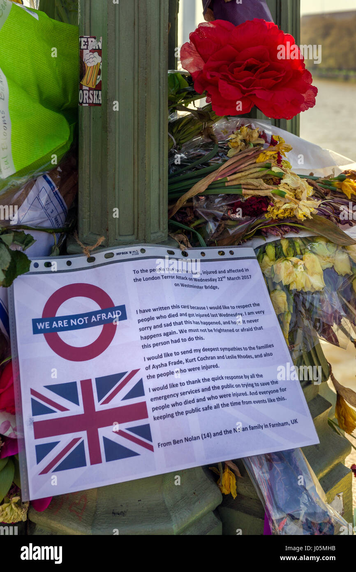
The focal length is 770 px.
Input: I want to know how far the spot at (x=141, y=199) is from the camera. Measure in cm. Just the number.
Output: 86.2
Input: Work out how far the london underground roundel logo at (x=79, y=322) is from the camera's viewpoint. Measure in cm. Just the number.
Output: 81.0
Input: Camera distance of the sticker on post at (x=90, y=71) in cm? Just the number.
Output: 85.3
Input: The memorial card in plastic sleeve at (x=149, y=366) is how far from the camera in cm? Just the number.
Output: 79.9
Input: distance from camera to the union jack flag print at (x=89, y=422) in cm? Just the number.
Output: 77.2
Input: For the log: distance between the spot at (x=135, y=191) and the sticker on post at (x=90, y=71) in cm? Just the number.
Output: 14.1
Input: What distance is the spot at (x=135, y=191) from the camera at in cm? Just the number.
Output: 85.9
Input: From where this photo was taken, how far away is the spot at (x=200, y=369) in cm? Just the number.
Output: 81.2
